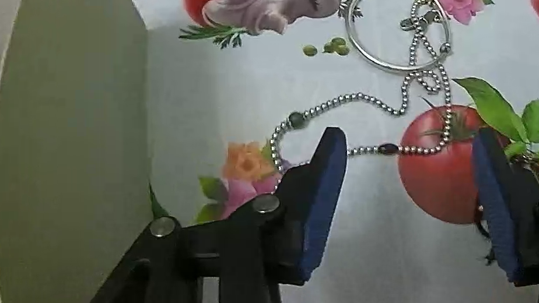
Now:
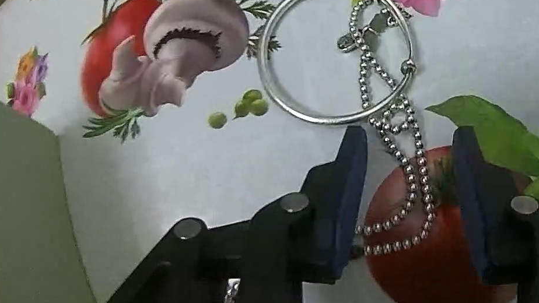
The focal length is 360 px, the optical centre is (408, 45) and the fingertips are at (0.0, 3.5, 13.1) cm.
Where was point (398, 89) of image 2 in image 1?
[437, 59]
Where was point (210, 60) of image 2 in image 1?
[310, 10]
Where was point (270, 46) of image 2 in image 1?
[355, 13]
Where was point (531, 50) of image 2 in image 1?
[525, 64]
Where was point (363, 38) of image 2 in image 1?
[418, 22]
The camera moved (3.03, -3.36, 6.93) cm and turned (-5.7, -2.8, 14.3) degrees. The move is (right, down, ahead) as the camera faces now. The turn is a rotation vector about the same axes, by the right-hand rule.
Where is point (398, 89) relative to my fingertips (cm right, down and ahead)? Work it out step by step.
Match in image 1: (437, 59)
Lens distortion: small
With the camera's turn undone = (437, 59) rotated by (5.7, 2.8, -14.3) degrees = (453, 14)
Disparity in y = 14 − 89 = -75 px
Pixels from centre = 14 − 45 = -31 px
Depth = (focal length × move down − pixels from centre × move ahead) / disparity = (360 × (-3.36) − (-31) × 6.93) / (-75) = (-1209.6 − (-214.83)) / (-75) = -994.77 / (-75) = 13.3 cm
Right of the camera = (x − centre x) × depth / focal length = (398 − 408) × 13.3 / 360 = -0.4 cm
Down from the camera = (y − centre y) × depth / focal length = (89 − 45) × 13.3 / 360 = 1.6 cm
Offset = (right, down, depth) − fingertips = (-0.4, 1.6, 13.3) − (0.0, 3.5, 13.1) = (-0.4, -1.9, 0.2) cm
Is that point where the fingertips would close? maybe
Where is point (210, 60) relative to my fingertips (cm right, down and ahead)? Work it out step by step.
Match in image 1: (310, 10)
Lens distortion: too large to triangulate
Depth ≈ 13.7 cm
Right of the camera ≈ -8.5 cm
Down from the camera ≈ 0.6 cm
Offset = (right, down, depth) − fingertips = (-8.5, 0.6, 13.7) − (0.0, 3.5, 13.1) = (-8.5, -2.9, 0.6) cm
Is that point where the fingertips would close? no
